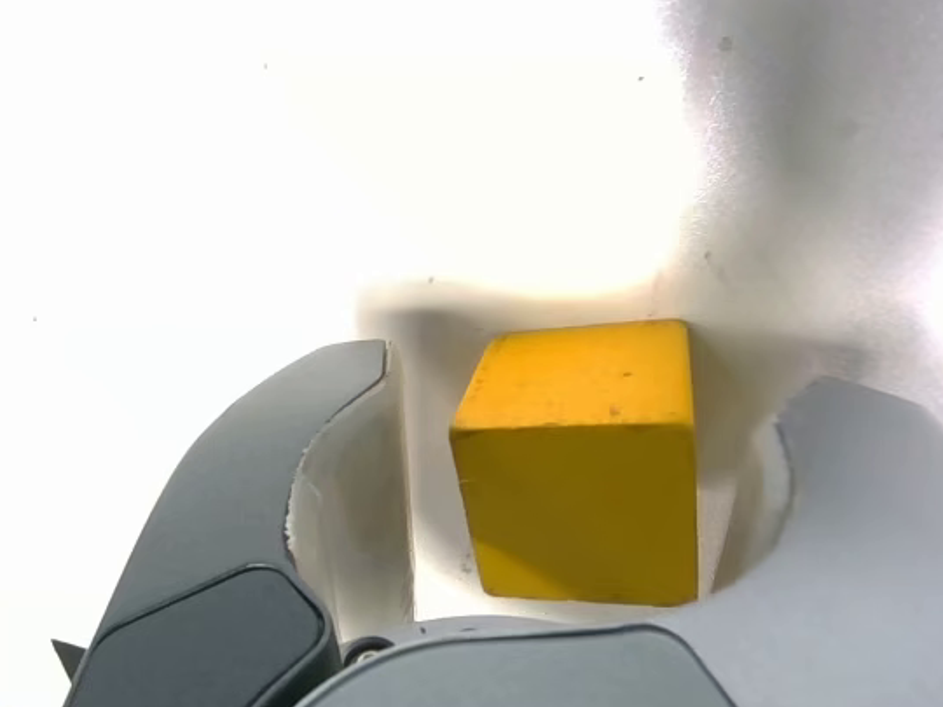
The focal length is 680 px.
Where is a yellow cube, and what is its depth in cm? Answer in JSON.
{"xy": [571, 433], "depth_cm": 11.3}
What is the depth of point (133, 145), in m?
0.157
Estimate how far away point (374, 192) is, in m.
0.144
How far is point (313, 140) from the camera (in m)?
0.143
